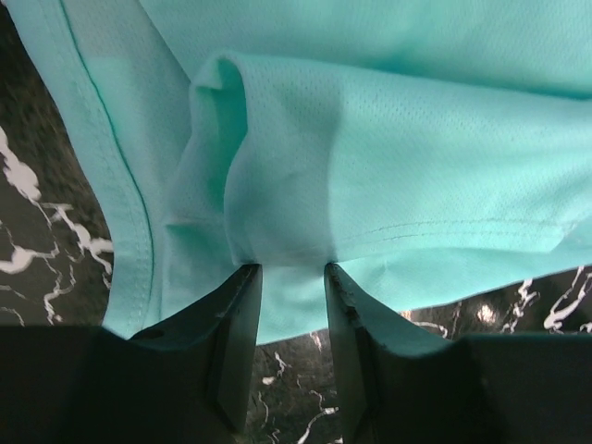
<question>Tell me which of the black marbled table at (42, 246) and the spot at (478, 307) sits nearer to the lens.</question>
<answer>The black marbled table at (42, 246) is nearer.</answer>
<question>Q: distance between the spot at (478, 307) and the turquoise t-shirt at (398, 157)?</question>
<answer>Best guess: 127 millimeters.</answer>
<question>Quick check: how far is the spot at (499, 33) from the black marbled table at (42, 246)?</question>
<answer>roughly 176 millimeters</answer>
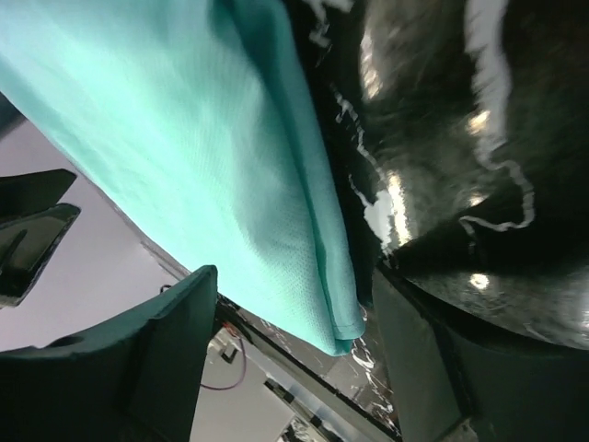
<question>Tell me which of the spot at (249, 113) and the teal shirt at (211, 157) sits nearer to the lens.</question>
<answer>The spot at (249, 113) is nearer.</answer>
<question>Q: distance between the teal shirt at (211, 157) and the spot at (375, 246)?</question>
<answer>Best guess: 71 millimeters.</answer>
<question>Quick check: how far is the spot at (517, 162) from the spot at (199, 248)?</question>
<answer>roughly 187 millimeters</answer>
